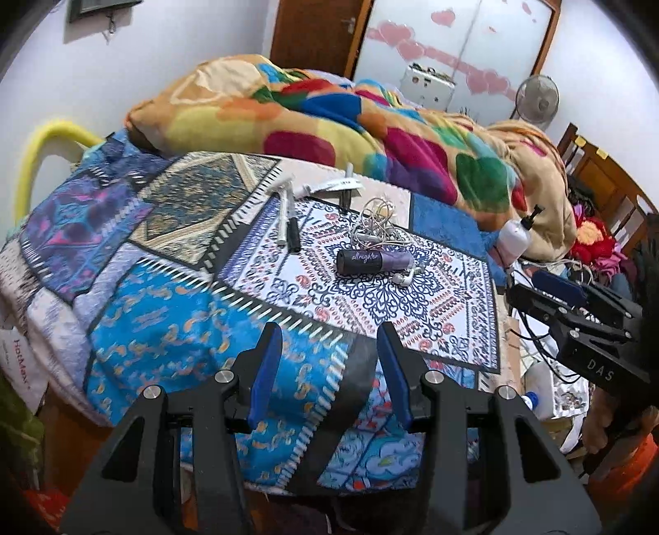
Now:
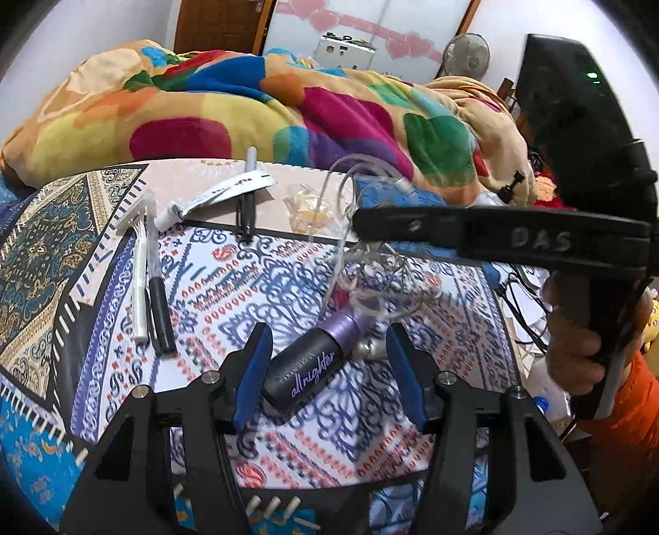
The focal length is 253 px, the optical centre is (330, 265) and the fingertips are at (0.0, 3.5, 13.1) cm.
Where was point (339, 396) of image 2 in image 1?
[377, 291]
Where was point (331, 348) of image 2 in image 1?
[379, 258]
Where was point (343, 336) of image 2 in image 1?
[386, 258]
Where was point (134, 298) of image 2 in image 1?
[280, 224]
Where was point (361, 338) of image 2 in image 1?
[395, 267]
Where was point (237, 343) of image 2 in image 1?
[332, 255]
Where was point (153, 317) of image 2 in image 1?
[290, 235]
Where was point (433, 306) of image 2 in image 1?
[443, 271]
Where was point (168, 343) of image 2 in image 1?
[297, 247]
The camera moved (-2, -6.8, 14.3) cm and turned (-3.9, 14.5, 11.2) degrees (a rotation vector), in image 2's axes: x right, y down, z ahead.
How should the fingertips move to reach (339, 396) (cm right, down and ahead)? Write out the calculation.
Same point in image 1: (377, 291)
Lens distortion: too large to triangulate
Depth: about 12.8 cm
Right of the camera: about 0.5 cm
Down from the camera: about 7.3 cm
Offset = (right, down, depth) - fingertips = (0.5, 7.3, 12.8) - (0.0, 3.5, 13.1) = (0.5, 3.8, -0.3) cm
Is that point where the fingertips would close? no
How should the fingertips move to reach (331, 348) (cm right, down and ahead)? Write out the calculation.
Same point in image 1: (379, 258)
Lens distortion: small
Corrected for the turn = (379, 258) rotated by (3.9, -14.5, -11.2) degrees = (311, 238)
Disparity in y = 238 - 348 = -110 px
Pixels from centre = 238 - 265 = -27 px
Depth = (focal length * move down - pixels from centre * move ahead) / disparity = (253 * (-6.8) - (-27) * 14.3) / (-110) = (-1720.4 - (-386.1)) / (-110) = -1334.3 / (-110) = 12.1 cm
Right of the camera = (x - centre x) * depth / focal length = (331 - 330) * 12.1 / 253 = 0.0 cm
Down from the camera = (y - centre y) * depth / focal length = (348 - 265) * 12.1 / 253 = 4.0 cm
Offset = (right, down, depth) - fingertips = (0.0, 4.0, 12.1) - (0.0, 3.5, 13.1) = (0.0, 0.5, -1.0) cm
Is that point where the fingertips would close? yes
